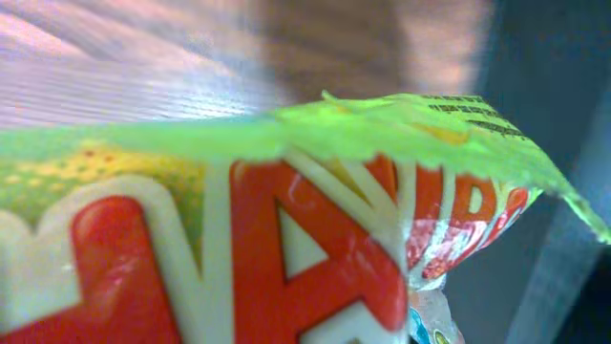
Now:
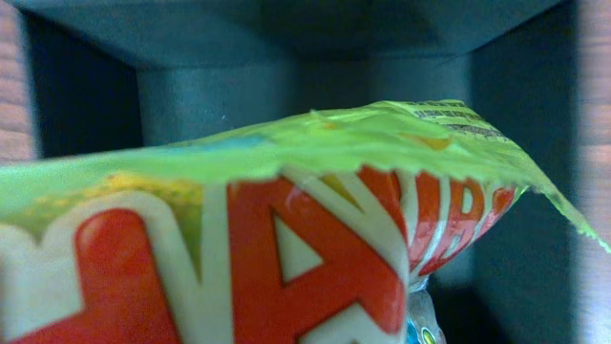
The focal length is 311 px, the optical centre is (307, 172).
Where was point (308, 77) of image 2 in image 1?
out of view
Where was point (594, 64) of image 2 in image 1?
out of view
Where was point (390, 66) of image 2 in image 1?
out of view
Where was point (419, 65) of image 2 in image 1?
out of view
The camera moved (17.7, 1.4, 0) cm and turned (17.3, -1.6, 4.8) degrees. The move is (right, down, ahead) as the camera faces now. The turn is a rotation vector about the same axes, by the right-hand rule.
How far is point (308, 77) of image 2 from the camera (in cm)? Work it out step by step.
In image 1: out of view, so can't triangulate
Estimated depth ≈ 17.4 cm
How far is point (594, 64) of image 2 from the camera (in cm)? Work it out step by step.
In image 1: out of view, so can't triangulate
Estimated depth ≈ 18.2 cm
